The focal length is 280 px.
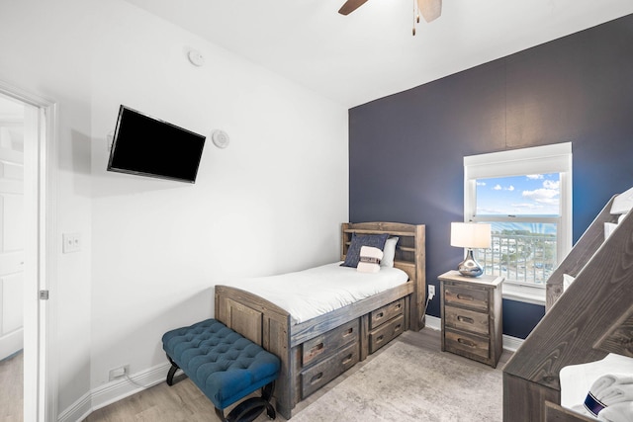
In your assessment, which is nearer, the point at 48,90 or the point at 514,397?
the point at 514,397

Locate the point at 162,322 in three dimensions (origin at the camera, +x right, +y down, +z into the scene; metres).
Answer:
(-1.21, 0.88, 2.23)

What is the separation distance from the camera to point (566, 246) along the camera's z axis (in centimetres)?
247

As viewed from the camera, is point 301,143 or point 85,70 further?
point 301,143

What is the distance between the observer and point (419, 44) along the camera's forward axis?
2.57 metres

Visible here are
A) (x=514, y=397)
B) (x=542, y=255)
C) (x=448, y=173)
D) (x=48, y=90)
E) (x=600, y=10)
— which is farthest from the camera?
(x=448, y=173)

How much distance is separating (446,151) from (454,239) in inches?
41.3

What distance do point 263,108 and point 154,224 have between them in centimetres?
160

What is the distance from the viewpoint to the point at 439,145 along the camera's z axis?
321 cm

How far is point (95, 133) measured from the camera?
1.93m

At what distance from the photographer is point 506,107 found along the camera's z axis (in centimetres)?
277

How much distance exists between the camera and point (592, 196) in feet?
7.66

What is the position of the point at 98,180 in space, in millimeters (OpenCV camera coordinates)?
(-1496, -210, 1940)

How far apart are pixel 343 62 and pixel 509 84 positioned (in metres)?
1.63

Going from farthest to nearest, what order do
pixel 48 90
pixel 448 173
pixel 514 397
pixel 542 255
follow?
1. pixel 448 173
2. pixel 542 255
3. pixel 48 90
4. pixel 514 397

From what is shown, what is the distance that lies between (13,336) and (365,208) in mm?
3914

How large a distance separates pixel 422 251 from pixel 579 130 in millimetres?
1734

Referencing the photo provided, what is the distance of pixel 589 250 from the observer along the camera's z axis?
1.98 meters

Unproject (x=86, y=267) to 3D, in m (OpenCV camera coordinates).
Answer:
(-1.53, 0.37, 1.88)

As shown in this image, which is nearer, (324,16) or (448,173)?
(324,16)

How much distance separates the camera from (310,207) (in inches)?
139

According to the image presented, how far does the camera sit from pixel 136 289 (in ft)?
6.92

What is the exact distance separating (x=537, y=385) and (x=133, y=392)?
248cm
